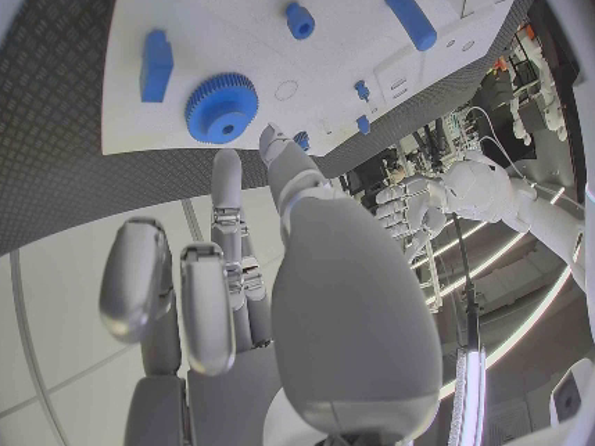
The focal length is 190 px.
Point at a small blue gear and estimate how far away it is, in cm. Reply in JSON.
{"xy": [223, 104], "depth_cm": 11.9}
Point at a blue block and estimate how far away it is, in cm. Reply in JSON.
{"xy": [157, 56], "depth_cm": 5.9}
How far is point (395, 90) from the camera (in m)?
0.215
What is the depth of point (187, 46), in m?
0.078
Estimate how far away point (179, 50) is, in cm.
7.7
